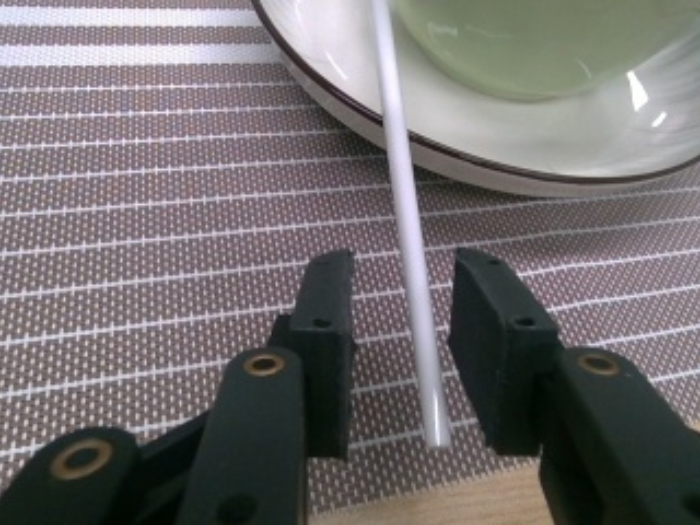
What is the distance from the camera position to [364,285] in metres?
0.14

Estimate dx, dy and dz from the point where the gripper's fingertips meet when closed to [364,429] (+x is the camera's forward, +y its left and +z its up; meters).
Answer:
(0.001, 0.007, -0.033)

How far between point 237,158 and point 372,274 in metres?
0.06

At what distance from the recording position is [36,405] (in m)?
0.11

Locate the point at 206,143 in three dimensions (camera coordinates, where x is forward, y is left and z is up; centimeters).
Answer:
(15.3, 4.6, 3.8)

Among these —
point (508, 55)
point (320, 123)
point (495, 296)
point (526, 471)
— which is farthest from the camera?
point (320, 123)

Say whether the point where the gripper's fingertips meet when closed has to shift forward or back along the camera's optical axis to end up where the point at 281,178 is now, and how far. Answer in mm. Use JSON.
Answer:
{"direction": "forward", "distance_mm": 37}

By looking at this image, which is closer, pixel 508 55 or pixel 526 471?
pixel 526 471

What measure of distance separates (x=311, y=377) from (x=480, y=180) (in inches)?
3.16

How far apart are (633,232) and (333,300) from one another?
127 mm

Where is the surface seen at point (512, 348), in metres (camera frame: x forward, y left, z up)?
(0.075, -0.026, -0.014)

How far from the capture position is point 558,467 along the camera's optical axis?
7.0cm

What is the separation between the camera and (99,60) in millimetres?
166

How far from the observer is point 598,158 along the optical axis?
0.530 feet

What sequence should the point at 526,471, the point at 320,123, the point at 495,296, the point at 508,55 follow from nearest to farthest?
the point at 495,296 < the point at 526,471 < the point at 508,55 < the point at 320,123

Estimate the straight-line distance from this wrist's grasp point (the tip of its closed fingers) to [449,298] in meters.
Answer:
0.02

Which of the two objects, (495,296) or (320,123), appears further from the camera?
(320,123)

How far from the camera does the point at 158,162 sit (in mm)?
147

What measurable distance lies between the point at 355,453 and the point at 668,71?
0.617 ft

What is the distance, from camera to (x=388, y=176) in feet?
0.52

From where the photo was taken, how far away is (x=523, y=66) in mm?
147

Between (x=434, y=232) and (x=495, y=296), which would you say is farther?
(x=434, y=232)

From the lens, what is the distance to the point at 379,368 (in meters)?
0.12

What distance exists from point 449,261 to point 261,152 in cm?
7.0

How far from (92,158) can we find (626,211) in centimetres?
17.7

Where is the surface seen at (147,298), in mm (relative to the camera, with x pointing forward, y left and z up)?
(124, 53, -9)

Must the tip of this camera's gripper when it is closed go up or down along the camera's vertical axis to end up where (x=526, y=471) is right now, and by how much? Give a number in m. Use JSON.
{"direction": "down", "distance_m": 0.043}
